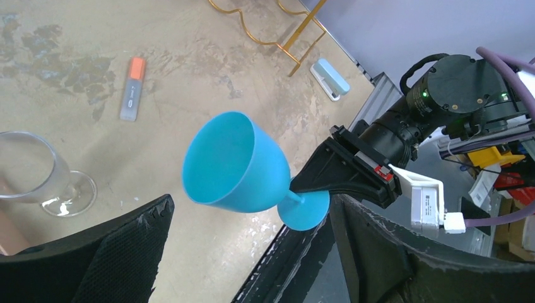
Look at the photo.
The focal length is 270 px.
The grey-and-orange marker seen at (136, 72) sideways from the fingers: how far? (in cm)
Left by 22.4 cm.
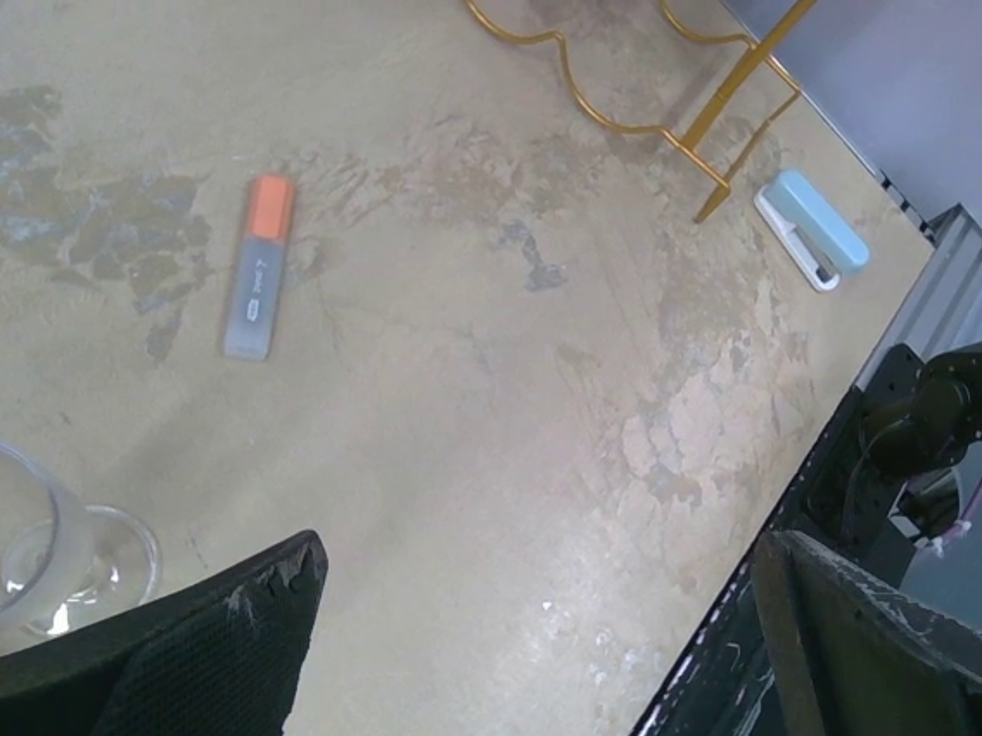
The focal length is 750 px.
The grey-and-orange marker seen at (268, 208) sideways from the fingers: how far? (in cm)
Left by 18.7 cm.
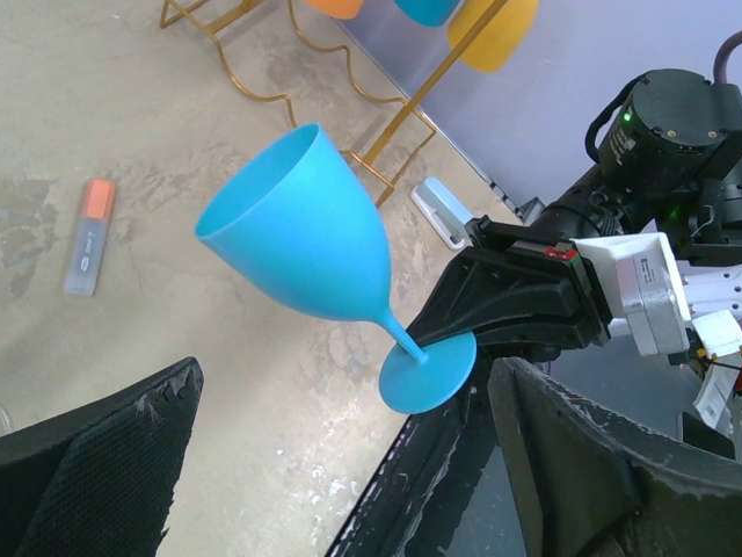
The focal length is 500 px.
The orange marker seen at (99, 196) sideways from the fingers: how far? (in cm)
Left by 26.1 cm.
